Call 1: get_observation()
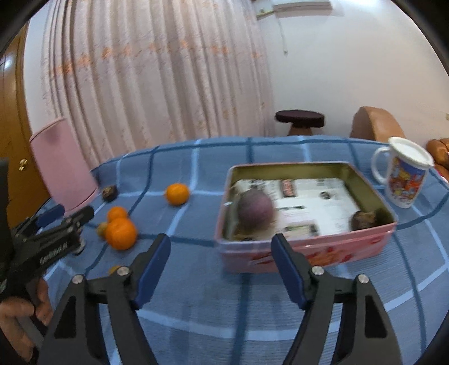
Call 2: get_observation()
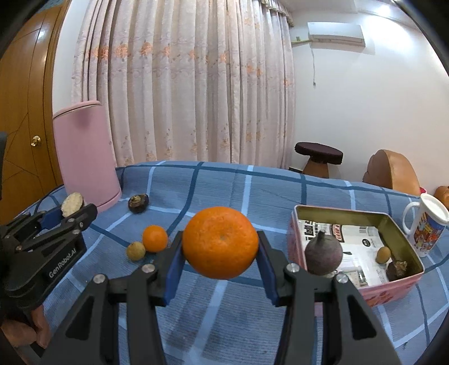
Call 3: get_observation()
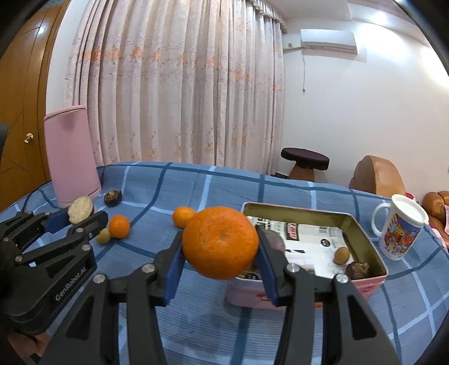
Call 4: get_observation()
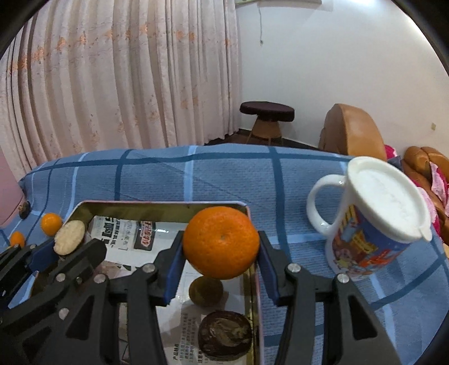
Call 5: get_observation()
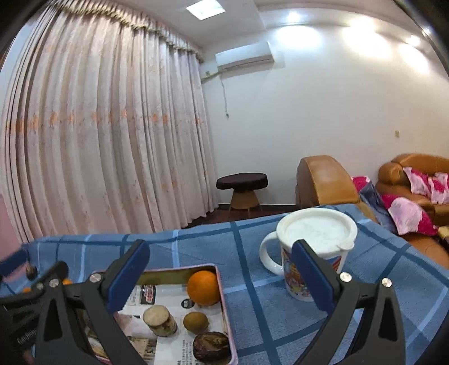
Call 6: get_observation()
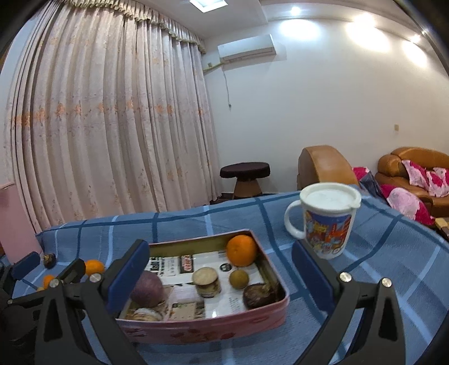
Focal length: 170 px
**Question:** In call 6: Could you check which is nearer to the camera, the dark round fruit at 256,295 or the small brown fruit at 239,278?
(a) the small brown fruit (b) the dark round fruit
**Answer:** (b)

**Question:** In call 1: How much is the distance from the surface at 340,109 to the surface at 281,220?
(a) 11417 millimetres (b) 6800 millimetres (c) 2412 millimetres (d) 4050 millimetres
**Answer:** (c)

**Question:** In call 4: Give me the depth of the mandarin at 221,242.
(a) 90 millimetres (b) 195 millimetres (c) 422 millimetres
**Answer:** (a)

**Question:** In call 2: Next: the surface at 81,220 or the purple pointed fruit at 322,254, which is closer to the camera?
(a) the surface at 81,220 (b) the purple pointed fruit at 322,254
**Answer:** (a)

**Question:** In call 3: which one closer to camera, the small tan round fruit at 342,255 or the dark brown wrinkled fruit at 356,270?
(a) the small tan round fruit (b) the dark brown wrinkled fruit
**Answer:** (b)

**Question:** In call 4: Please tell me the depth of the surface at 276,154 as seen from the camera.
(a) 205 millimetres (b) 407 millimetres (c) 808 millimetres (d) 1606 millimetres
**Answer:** (a)

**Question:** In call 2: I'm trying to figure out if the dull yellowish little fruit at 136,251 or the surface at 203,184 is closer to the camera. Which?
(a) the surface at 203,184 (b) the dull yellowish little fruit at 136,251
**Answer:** (b)

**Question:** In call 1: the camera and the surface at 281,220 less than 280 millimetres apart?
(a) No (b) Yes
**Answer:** (b)

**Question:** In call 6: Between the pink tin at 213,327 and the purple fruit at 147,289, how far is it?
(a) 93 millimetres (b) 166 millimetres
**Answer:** (a)

